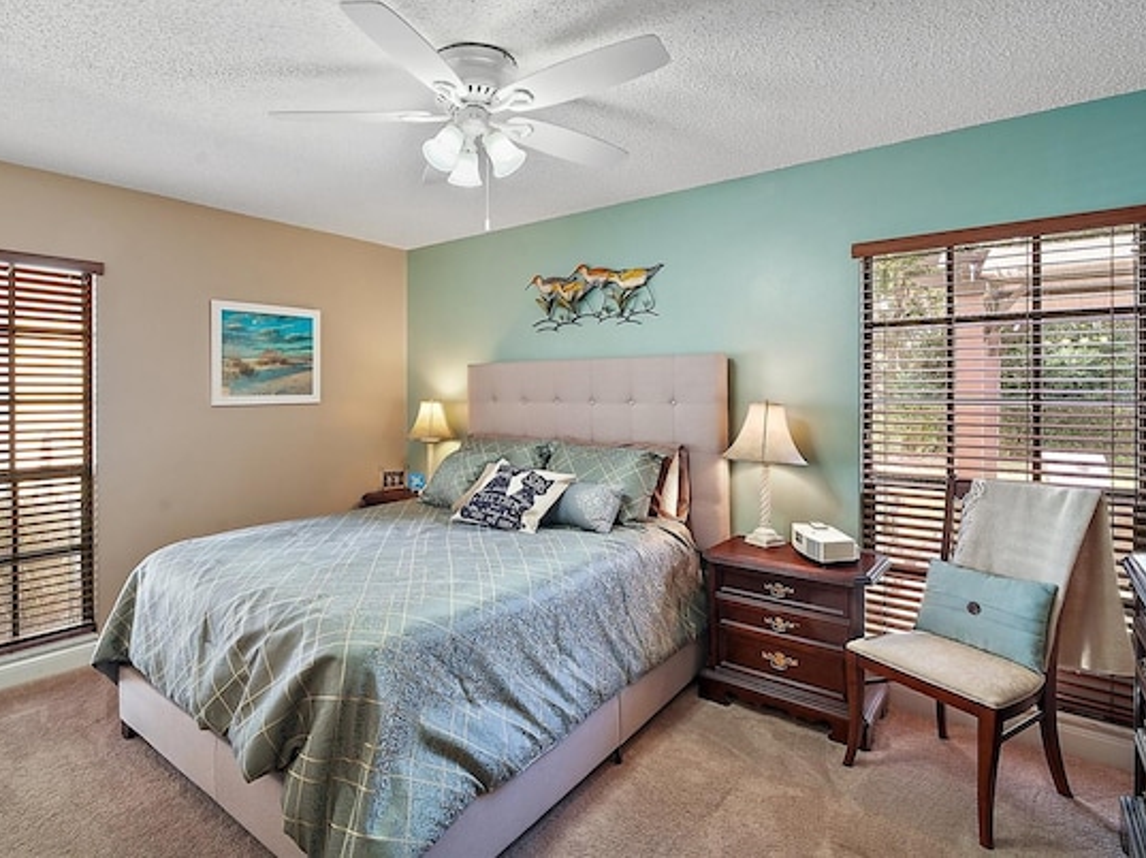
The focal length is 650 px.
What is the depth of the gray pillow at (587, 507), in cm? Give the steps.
Opposite edges: (554, 503), (619, 512)
True span ≈ 31.1 cm
Span in pixels = √((619 - 554)² + (512 - 503)²) = 66 px
Distance from the camera = focal length × true span / span in pixels = 650 × 31.1 / 66 = 306.3 cm
